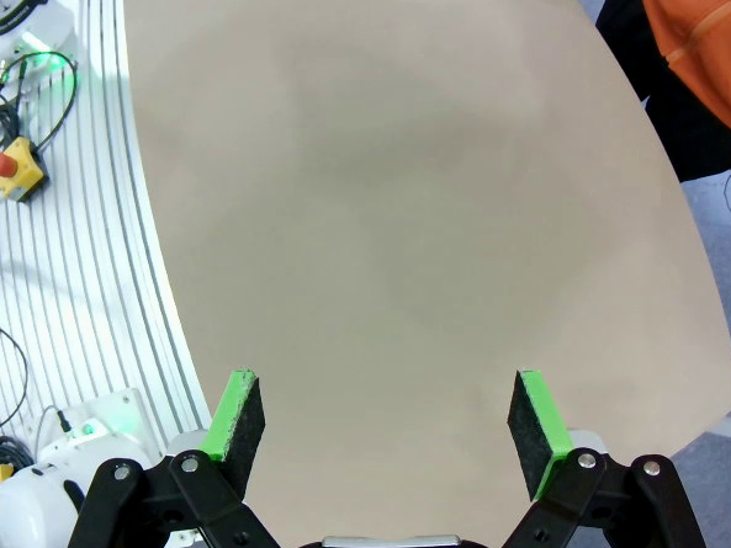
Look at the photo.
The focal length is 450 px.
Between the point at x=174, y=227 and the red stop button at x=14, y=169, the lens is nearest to the point at x=174, y=227.
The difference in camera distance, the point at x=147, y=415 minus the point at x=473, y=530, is 15.5 centimetres.
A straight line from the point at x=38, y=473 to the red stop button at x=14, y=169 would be 46.7 centimetres long.
